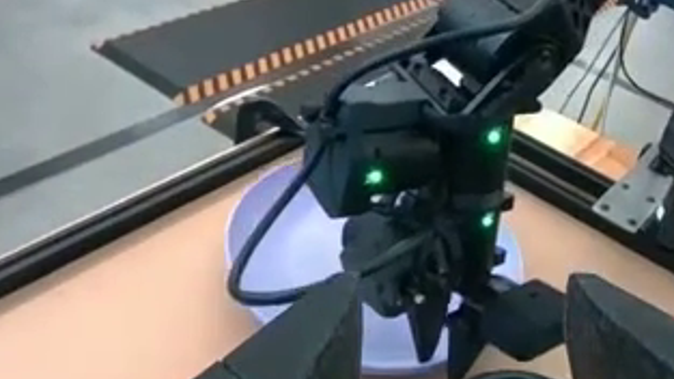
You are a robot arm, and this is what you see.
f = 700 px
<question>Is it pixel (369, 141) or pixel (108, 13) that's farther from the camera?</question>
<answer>Pixel (108, 13).</answer>
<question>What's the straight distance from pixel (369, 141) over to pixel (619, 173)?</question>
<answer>52.3 centimeters.</answer>
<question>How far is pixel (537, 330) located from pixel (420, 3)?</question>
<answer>320.0 centimeters.</answer>
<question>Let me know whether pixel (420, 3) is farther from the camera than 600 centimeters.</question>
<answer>No.</answer>
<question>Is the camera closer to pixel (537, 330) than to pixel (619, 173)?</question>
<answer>Yes.</answer>
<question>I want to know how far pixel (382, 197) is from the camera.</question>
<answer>41.9 centimeters.</answer>
